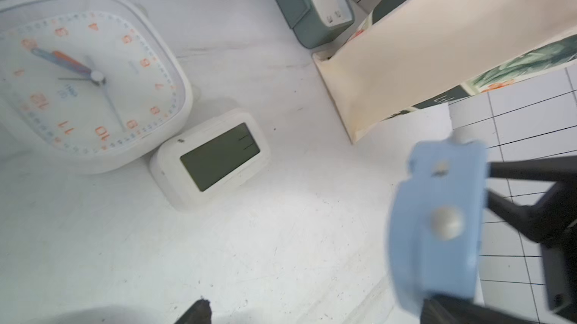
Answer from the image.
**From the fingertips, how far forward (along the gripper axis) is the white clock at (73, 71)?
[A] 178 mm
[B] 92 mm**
B

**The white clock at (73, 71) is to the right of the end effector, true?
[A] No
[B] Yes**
A

